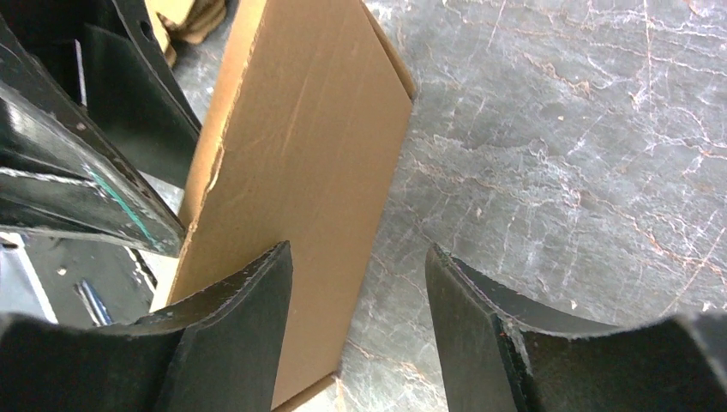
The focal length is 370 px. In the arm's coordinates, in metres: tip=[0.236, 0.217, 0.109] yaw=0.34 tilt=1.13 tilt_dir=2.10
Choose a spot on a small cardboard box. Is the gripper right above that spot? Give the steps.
Small cardboard box: pixel (303, 130)
Where the gripper would land: (419, 261)
Offset right in the picture: about -0.018 m
Offset up in the picture: about 0.048 m
Picture right, in the arm's axes = (cos(yaw), sin(yaw)) = (cos(0.34), sin(0.34)) = (0.943, 0.333)
Picture up, in the arm's axes = (-sin(yaw), cos(yaw)) = (-0.333, 0.943)
Move = offset right * picture right + offset up * picture up = -0.018 * (0.943, 0.333) + 0.048 * (-0.333, 0.943) = (-0.033, 0.039) m
Target = tip + move = (0.236, 0.217) + (-0.033, 0.039) = (0.203, 0.256) m
Distance to move = sqrt((-0.033)^2 + 0.039^2) = 0.051 m
Lined up (within 0.02 m)? 0.051 >= 0.02, so no
